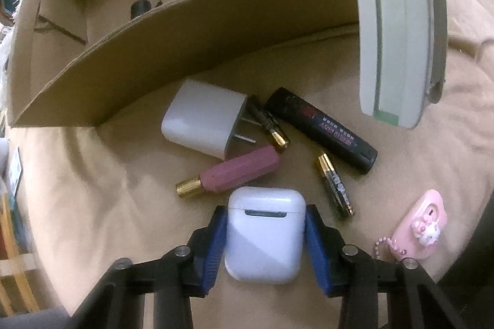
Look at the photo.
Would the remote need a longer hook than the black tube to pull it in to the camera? no
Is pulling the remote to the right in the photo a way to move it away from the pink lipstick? yes
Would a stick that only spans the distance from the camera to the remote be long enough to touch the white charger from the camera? no
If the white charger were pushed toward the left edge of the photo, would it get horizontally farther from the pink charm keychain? yes
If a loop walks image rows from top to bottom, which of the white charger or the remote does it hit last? the white charger
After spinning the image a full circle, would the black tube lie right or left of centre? right
